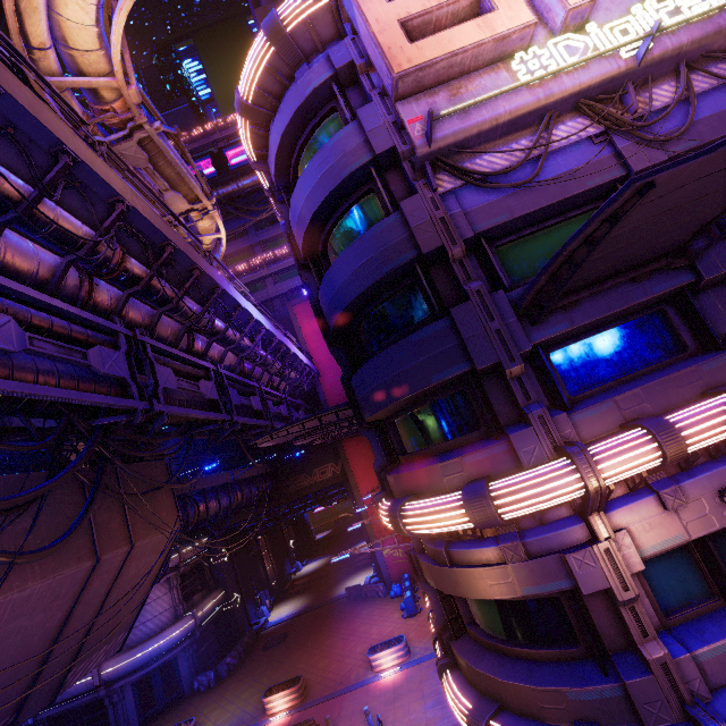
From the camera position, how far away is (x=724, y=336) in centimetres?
826

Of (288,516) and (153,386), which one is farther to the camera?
(288,516)

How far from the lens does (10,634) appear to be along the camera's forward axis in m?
8.52

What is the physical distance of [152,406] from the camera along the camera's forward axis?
979 cm

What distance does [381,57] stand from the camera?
806 centimetres

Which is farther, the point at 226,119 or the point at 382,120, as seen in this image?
the point at 226,119

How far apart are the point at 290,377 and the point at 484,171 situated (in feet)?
66.2

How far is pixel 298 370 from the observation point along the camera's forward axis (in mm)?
26609

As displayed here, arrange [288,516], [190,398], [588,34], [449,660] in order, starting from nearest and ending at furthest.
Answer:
[588,34]
[449,660]
[190,398]
[288,516]

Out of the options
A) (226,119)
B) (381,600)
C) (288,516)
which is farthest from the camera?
(226,119)

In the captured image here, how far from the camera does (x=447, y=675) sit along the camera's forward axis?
9.71m

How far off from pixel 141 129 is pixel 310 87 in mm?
6562

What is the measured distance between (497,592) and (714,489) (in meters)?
4.80

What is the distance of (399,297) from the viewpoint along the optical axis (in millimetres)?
9695

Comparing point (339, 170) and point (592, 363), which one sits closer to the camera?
point (592, 363)

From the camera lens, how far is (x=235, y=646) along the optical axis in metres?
30.5

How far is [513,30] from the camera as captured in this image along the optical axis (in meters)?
7.88

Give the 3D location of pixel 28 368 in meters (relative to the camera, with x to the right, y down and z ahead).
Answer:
(-6.64, 0.10, 7.21)

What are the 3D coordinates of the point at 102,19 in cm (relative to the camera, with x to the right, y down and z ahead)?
(-735, -969, 1025)

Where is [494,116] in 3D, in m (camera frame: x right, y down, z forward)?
(2.97, -5.59, 8.23)

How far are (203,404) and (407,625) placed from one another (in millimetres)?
19569

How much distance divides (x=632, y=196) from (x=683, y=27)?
25.7ft

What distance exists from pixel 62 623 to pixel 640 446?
15.1m
